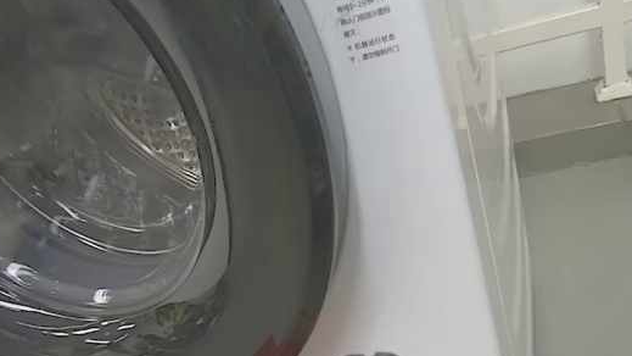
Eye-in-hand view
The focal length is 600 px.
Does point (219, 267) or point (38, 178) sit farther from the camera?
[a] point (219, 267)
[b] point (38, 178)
b

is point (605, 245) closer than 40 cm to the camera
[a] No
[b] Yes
a

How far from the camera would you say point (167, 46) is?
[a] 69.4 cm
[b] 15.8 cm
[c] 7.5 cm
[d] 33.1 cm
d

